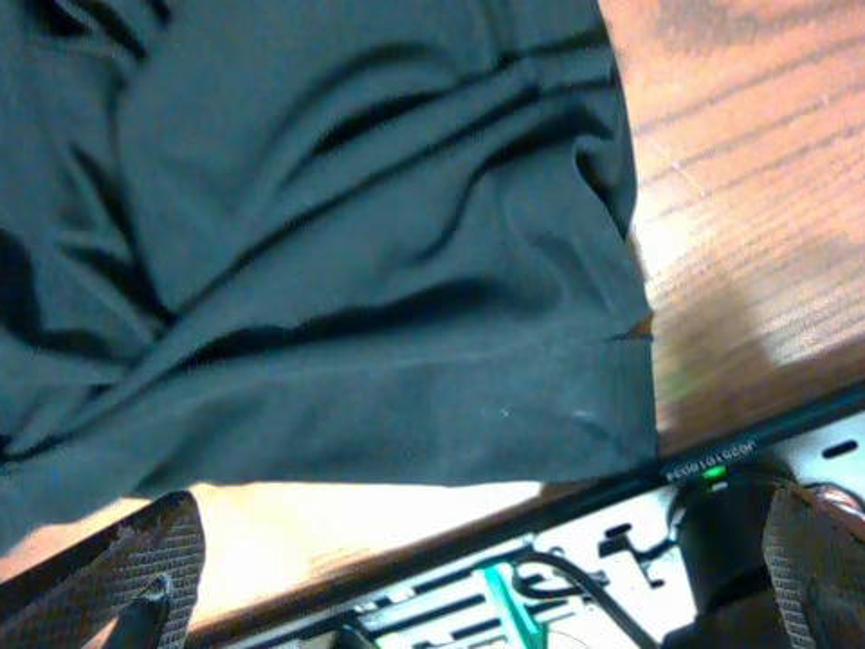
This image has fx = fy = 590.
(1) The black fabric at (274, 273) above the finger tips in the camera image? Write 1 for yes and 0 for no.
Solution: 1
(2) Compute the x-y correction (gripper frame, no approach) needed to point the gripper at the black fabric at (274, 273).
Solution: 9.7 centimetres left, 2.2 centimetres down
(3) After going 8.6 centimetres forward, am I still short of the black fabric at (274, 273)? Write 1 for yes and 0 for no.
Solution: 1
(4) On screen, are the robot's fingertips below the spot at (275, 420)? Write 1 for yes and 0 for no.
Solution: 1
